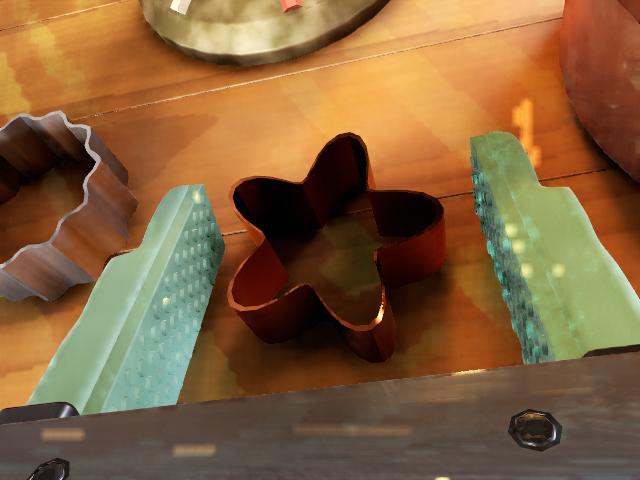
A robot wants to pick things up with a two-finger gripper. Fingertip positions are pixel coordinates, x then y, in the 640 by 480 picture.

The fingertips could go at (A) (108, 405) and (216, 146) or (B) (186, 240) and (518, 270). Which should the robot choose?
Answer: B

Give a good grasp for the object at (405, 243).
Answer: [[205, 225], [491, 292]]

